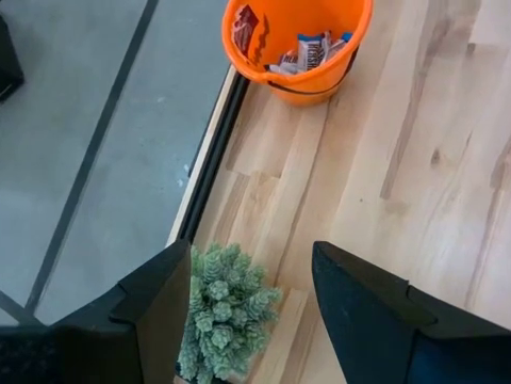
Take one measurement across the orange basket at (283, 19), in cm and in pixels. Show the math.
Real span ≈ 14.5 cm
Edges: (226, 52), (356, 52)
Span in the image = 356 − 226 = 130 px
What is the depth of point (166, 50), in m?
1.707
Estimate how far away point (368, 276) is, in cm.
8.0
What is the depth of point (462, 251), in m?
0.397
